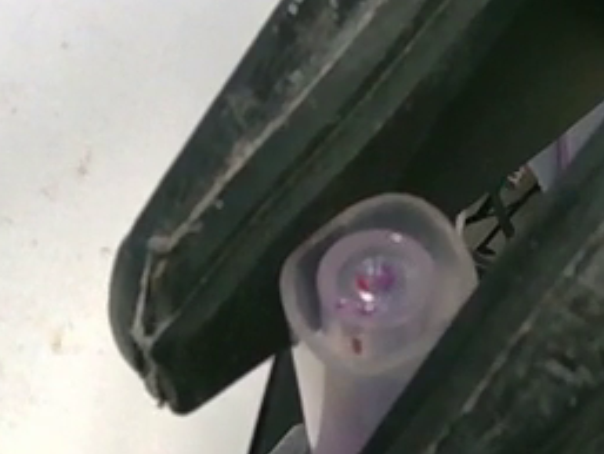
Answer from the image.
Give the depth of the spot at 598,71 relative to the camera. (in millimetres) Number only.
98
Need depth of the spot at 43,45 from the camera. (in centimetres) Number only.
54
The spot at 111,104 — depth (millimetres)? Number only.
543
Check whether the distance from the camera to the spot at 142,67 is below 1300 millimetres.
yes
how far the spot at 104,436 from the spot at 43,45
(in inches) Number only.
8
